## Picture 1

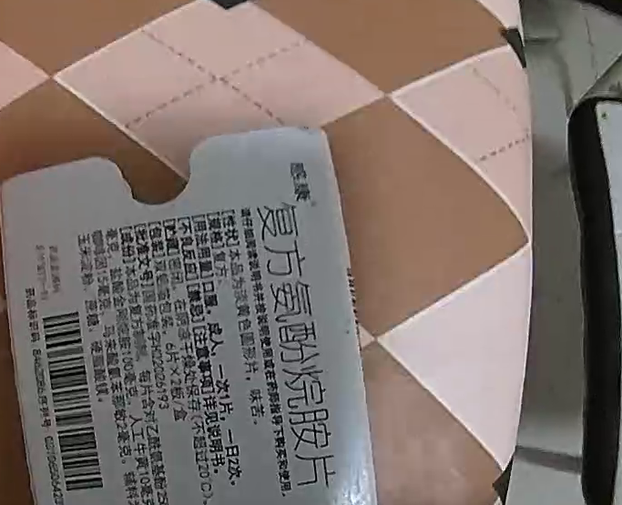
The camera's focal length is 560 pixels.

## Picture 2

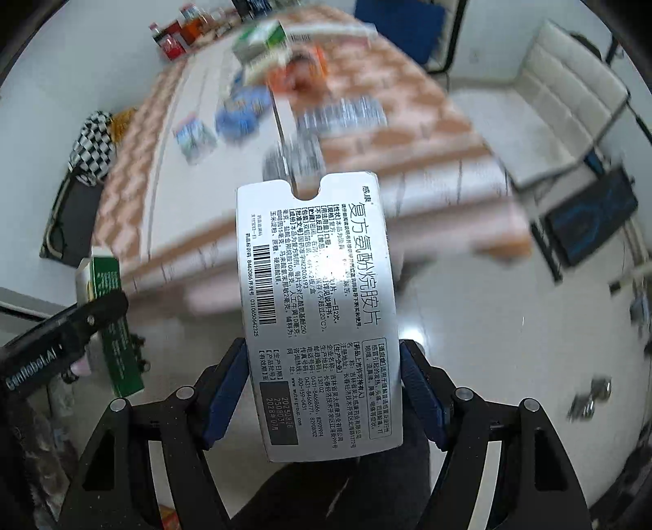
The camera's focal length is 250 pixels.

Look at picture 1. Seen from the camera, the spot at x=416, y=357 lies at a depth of 11 centimeters.
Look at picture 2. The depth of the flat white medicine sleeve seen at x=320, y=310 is 10 centimeters.
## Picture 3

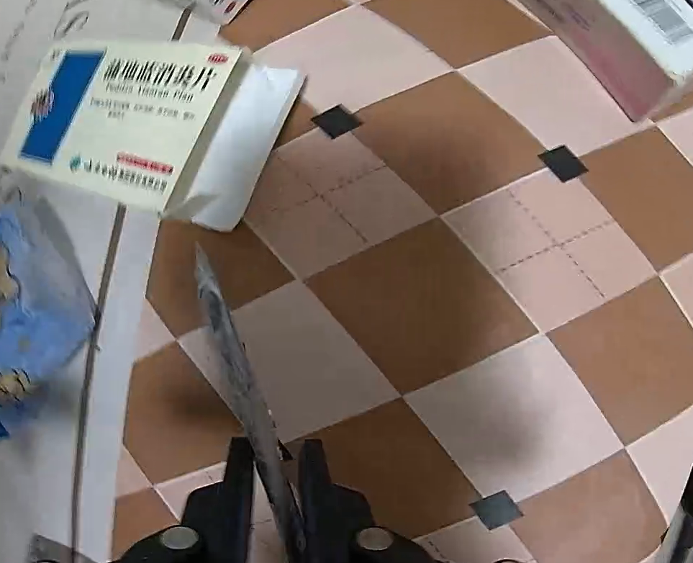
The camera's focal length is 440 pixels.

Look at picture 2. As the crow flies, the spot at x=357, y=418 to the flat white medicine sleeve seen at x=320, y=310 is 5 centimeters.
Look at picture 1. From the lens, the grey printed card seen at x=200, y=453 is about 9 centimeters away.
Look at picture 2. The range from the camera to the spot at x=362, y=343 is 10 centimeters.
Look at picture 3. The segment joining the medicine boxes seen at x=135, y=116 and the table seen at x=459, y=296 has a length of 16 centimeters.
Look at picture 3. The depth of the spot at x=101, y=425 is 16 centimeters.
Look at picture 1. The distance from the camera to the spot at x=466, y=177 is 12 centimeters.
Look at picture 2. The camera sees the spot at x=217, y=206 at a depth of 26 centimeters.
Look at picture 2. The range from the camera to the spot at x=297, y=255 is 10 centimeters.
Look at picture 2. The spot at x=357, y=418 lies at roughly 10 centimeters from the camera.
